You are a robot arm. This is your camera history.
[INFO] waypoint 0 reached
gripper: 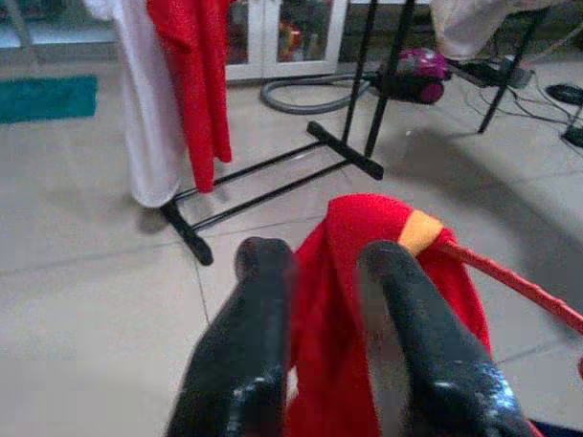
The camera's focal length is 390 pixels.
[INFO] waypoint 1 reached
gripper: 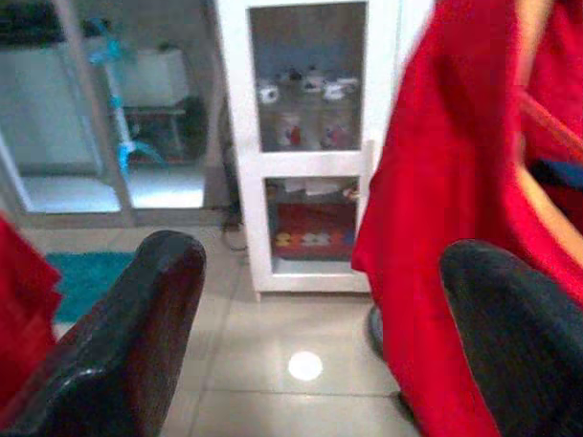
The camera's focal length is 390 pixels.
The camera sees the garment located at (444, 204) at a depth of 0.246 metres.
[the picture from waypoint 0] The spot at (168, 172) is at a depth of 0.854 metres.
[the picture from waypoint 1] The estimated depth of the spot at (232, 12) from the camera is 0.754 metres.
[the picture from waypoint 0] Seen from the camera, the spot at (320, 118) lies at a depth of 1.469 metres.
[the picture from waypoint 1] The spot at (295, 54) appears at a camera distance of 0.813 metres.
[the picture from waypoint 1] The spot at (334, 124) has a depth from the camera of 0.871 metres.
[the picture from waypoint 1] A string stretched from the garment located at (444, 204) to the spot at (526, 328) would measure 0.189 metres.
